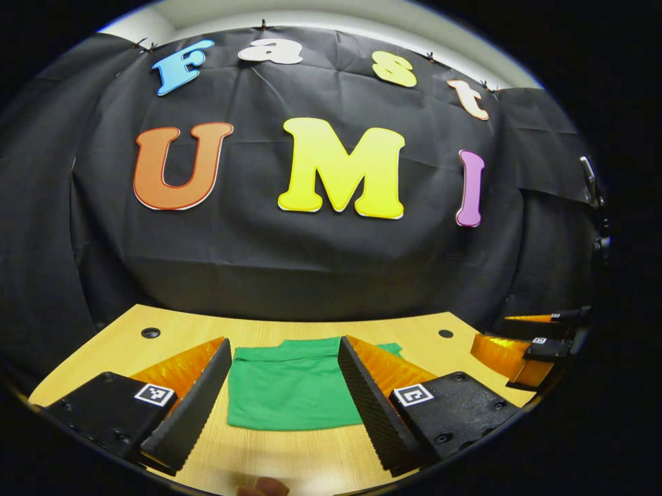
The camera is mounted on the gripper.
Tell me the distance from the viewpoint to the point at x=170, y=210.
Options: 0.095 meters | 0.043 meters | 0.453 meters | 0.207 meters
=> 0.453 meters
Can you tell if the point at x=212, y=229 is closer to the camera than the point at x=356, y=264?
Options: No | Yes
=> Yes
Can you tell how far the point at x=124, y=265 is from the camera?
Options: 1.840 meters | 0.692 meters | 0.425 meters | 1.129 meters
=> 0.425 meters
Range to the point at x=321, y=209?
Options: 0.536 meters | 0.345 meters | 0.832 meters | 0.222 meters
=> 0.536 meters
distance camera the point at x=349, y=127
Options: 0.335 meters | 0.531 meters | 0.843 meters | 0.211 meters
=> 0.531 meters
Tell me how far it is between the point at x=321, y=209 and the point at x=170, y=210.
Options: 0.394 meters | 0.213 meters
=> 0.394 meters
